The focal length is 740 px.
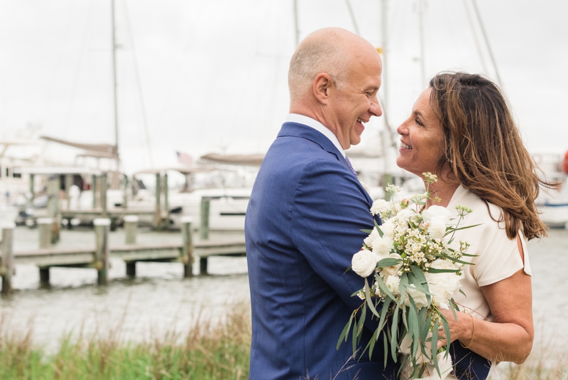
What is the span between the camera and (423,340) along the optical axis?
6.19 ft

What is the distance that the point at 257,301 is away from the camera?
2279 millimetres

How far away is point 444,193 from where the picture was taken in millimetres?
2517

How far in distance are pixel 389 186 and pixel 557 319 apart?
11997 mm

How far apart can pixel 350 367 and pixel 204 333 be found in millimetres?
5117

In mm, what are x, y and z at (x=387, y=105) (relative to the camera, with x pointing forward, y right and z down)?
(27546, 3794, -3114)

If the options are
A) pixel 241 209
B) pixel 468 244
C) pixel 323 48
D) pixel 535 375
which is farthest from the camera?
pixel 241 209

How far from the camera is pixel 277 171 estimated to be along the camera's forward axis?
7.08 feet

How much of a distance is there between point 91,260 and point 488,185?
51.4 feet

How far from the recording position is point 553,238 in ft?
114

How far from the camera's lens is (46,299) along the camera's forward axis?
51.2 ft

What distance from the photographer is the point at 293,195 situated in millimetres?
2100

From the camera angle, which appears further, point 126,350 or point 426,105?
point 126,350

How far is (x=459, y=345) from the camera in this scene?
2189 millimetres

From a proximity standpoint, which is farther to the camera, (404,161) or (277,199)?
(404,161)

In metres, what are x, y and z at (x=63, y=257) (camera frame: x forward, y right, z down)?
(16.50, -4.97, 1.51)

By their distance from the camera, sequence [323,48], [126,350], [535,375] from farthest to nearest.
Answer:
[126,350] > [535,375] > [323,48]

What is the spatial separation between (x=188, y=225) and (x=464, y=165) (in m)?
16.7

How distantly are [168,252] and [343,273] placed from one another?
16879 millimetres

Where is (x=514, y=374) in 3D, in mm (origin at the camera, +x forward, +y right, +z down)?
(4973, 1539, 1229)

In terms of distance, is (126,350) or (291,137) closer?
(291,137)

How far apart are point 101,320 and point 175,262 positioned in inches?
372

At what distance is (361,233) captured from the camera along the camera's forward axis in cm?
206
